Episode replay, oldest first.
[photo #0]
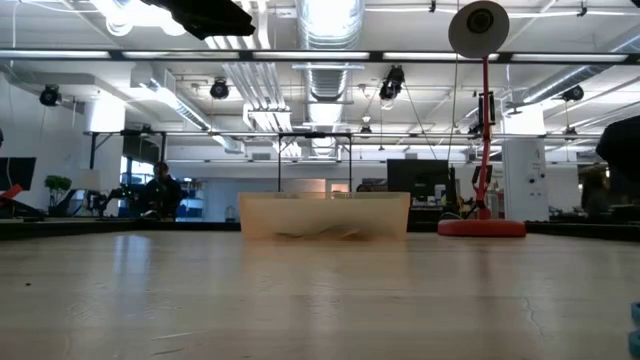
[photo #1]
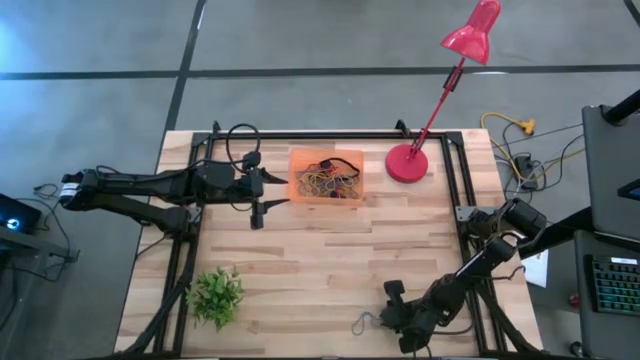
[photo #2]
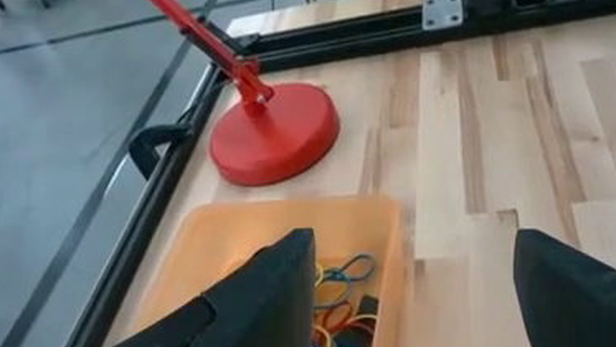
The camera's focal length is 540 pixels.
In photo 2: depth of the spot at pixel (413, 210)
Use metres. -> 0.477 m
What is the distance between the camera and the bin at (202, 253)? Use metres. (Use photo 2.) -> 0.483 m
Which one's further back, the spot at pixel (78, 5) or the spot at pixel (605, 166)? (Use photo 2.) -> the spot at pixel (78, 5)
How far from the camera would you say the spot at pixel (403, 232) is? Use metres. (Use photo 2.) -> 0.463 m
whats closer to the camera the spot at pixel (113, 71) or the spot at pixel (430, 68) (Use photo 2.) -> the spot at pixel (430, 68)
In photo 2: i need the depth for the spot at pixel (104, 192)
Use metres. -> 2.179 m
